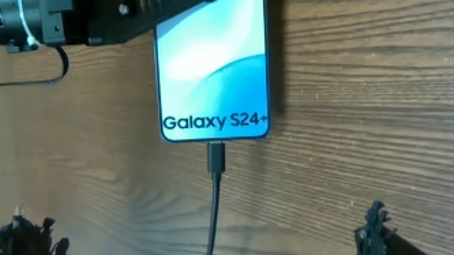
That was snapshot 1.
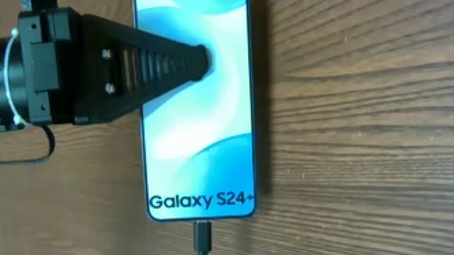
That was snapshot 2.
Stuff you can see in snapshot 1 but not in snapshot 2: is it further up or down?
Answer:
down
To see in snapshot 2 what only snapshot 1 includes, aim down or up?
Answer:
down
